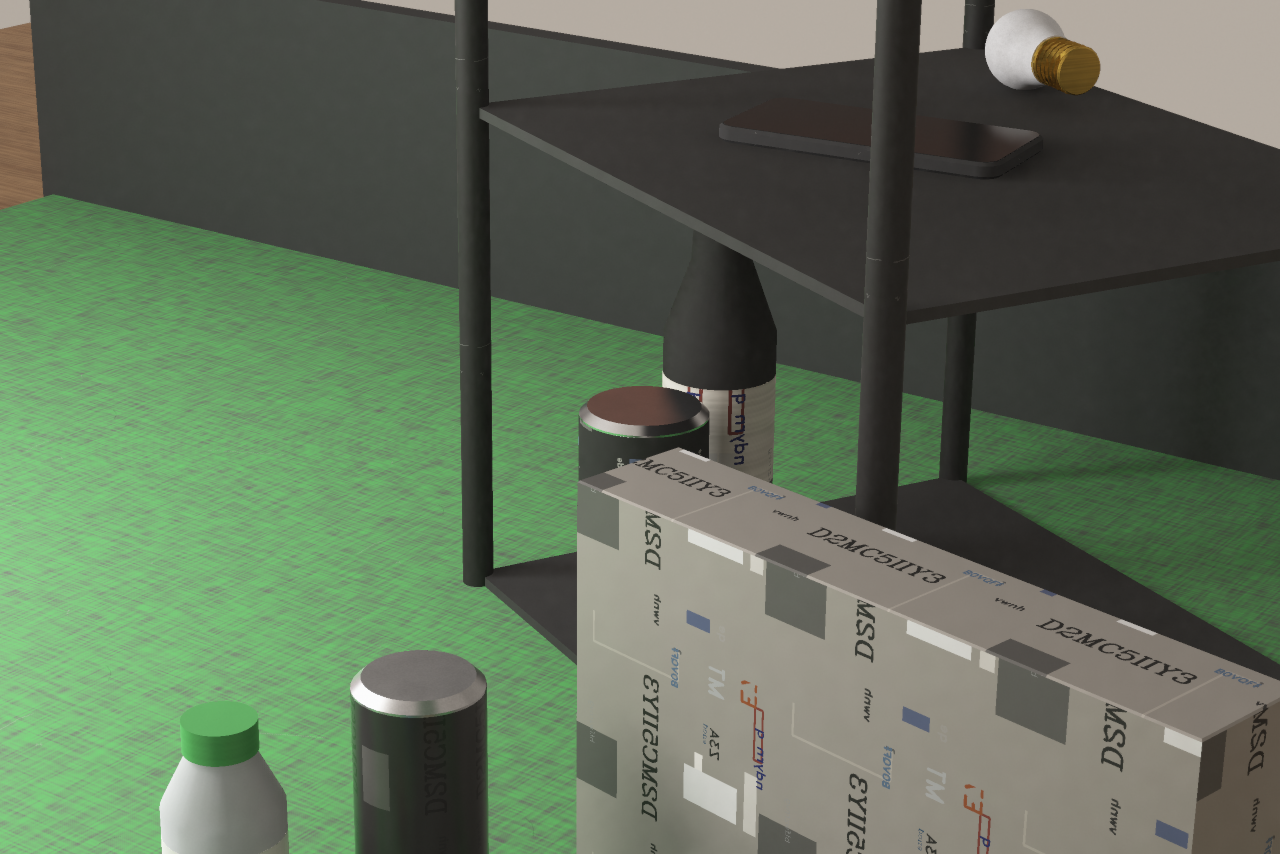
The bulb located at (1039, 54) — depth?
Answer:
approximately 1.34 metres
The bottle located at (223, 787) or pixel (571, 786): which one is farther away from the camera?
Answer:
pixel (571, 786)
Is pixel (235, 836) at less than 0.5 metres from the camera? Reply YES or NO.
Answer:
NO
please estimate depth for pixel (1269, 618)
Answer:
approximately 1.40 metres
